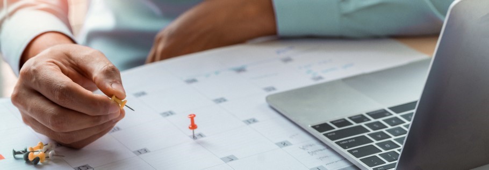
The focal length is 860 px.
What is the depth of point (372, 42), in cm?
88.4
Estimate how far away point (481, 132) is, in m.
0.60
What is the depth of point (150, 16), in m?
0.96
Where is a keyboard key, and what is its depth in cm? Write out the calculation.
Position in the image: (345, 132)
Edges: (323, 134), (367, 130)
Size in pixels = √((367 - 323)² + (134 - 130)²) = 44 px
True size ≈ 3.6 cm
Depth = focal length × true size / size in pixels = 860 × 3.6 / 44 = 70.4 cm
